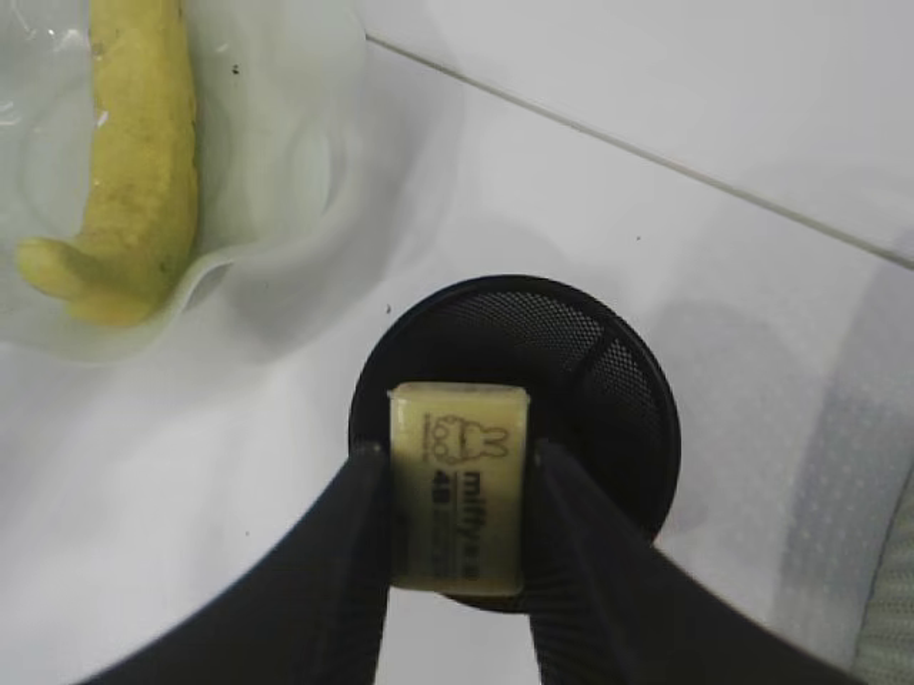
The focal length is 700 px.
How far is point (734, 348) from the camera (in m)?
0.285
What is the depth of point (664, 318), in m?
0.289
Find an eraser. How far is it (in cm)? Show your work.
Pixel: (461, 484)
Opposite edges: (394, 487), (521, 492)
Size in the image = sqrt((521 - 394)**2 + (492 - 487)**2) = 127 px
Actual size ~ 2.0 cm
Distance = focal length * actual size / size in the image = 700 * 2.0 / 127 = 11.0 cm
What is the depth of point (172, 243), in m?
0.264
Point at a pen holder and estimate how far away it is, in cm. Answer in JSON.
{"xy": [600, 371], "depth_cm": 20.0}
